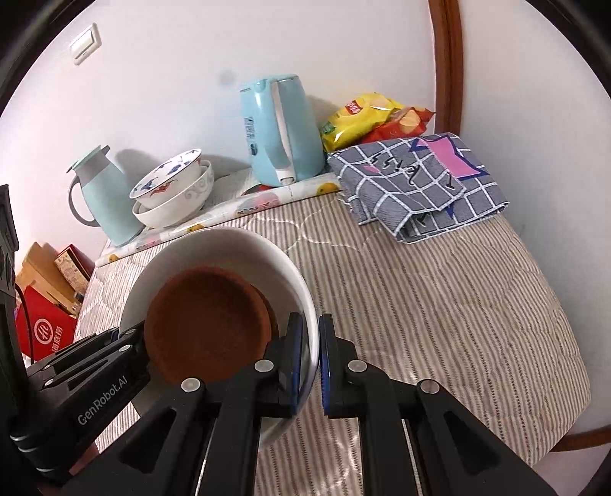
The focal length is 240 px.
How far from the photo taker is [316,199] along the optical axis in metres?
0.389

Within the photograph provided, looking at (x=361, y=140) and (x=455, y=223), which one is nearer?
(x=455, y=223)

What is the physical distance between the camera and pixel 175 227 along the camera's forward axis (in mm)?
395

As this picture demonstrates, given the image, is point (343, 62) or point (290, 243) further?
point (343, 62)

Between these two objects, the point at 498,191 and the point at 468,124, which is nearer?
the point at 498,191

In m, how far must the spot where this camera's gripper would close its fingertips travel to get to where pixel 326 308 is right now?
0.139

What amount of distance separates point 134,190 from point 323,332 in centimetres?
50.8

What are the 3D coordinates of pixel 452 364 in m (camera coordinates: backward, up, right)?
(-0.197, -0.109, 0.149)

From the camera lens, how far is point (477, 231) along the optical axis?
0.294 m

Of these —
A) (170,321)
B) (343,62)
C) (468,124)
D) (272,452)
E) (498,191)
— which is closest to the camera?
(170,321)

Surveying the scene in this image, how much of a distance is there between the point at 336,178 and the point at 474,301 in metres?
0.279

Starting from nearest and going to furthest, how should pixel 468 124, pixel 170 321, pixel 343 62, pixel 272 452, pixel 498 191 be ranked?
pixel 170 321
pixel 272 452
pixel 498 191
pixel 343 62
pixel 468 124

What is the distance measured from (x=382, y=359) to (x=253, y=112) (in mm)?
393

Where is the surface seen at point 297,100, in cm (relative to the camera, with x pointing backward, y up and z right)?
(-32.2, 26.2, -2.1)

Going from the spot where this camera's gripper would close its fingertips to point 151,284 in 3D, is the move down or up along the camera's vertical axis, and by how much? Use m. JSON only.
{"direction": "up", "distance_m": 0.021}

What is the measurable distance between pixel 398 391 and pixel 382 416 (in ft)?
0.055

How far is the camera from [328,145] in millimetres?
413

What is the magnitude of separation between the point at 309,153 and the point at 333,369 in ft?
1.254

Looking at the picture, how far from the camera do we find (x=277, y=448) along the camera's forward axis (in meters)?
0.176

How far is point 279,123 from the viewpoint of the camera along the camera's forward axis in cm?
29.9

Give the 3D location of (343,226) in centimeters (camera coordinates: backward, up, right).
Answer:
(-34.2, 5.0, 4.9)

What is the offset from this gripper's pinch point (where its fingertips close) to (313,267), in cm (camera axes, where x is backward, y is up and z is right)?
(-17.5, 2.7, 0.3)

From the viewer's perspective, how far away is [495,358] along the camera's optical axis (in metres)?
0.185

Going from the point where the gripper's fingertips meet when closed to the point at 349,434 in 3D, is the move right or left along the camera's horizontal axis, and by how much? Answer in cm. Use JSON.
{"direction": "right", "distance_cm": 3.7}

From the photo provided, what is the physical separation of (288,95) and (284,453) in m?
0.471

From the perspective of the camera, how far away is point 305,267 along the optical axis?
307 millimetres

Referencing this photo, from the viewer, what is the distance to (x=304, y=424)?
190mm
